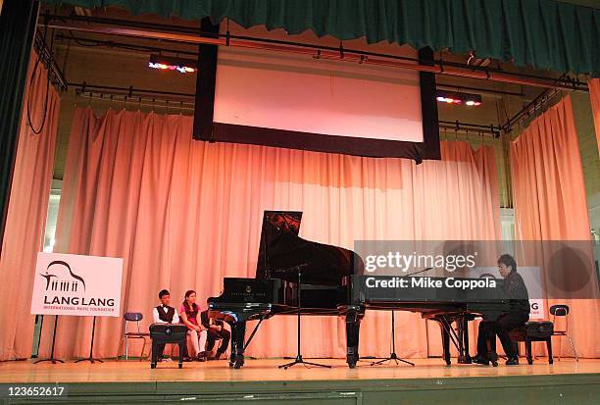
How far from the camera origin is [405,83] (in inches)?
274

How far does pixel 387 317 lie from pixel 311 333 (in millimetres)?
1332

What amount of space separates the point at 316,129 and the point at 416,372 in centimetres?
306

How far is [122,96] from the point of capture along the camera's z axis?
912cm

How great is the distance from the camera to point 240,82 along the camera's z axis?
6.38 meters

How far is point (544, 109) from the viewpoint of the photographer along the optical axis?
9.34 meters

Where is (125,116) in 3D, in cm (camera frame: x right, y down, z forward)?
(-283, -140, 884)

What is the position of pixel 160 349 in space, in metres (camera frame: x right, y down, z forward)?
(-1.81, 1.91, 7.07)

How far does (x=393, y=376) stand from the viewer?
12.6ft

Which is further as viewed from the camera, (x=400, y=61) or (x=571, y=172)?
(x=571, y=172)

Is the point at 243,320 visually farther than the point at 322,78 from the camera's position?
No

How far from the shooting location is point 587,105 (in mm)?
9164

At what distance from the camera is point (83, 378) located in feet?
12.2

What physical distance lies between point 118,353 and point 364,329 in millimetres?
3784

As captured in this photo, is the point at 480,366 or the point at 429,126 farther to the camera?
the point at 429,126

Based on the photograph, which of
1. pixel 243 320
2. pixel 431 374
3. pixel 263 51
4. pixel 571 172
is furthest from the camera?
pixel 571 172

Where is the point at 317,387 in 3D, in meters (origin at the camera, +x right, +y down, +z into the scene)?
(0.11, 1.14, 3.37)

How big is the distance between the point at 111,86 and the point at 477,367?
7123 mm

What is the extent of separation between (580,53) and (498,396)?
4369 mm

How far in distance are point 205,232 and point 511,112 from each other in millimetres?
6056

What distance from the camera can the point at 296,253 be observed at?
5.71 m

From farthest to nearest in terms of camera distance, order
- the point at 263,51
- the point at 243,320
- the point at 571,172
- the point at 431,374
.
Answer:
the point at 571,172 → the point at 263,51 → the point at 243,320 → the point at 431,374

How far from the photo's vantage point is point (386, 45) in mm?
7113
